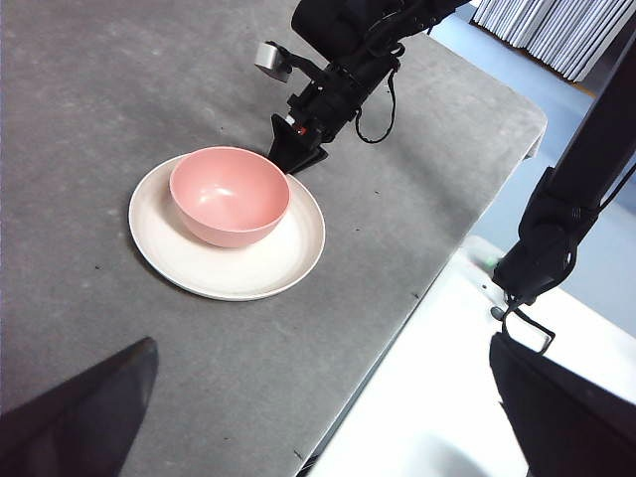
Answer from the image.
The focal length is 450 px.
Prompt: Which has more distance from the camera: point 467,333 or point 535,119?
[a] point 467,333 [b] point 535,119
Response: b

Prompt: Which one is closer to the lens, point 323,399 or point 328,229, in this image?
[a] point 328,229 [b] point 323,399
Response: b

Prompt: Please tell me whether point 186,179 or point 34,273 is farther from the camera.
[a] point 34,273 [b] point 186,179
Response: b

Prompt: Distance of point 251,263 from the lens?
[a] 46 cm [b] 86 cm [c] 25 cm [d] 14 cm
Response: a

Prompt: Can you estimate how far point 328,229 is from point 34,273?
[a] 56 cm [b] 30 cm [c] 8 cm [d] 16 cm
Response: b

